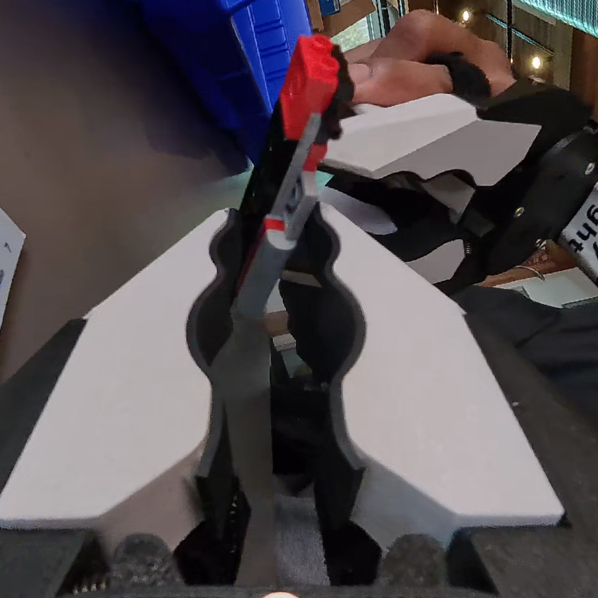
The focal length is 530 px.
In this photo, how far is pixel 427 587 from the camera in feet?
0.184

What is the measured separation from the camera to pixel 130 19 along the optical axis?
0.919ft

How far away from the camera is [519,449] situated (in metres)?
0.074

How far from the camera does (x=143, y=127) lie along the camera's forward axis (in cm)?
26.2

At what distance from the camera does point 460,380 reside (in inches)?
3.29

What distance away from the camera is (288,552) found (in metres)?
0.354

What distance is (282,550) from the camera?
0.354 meters
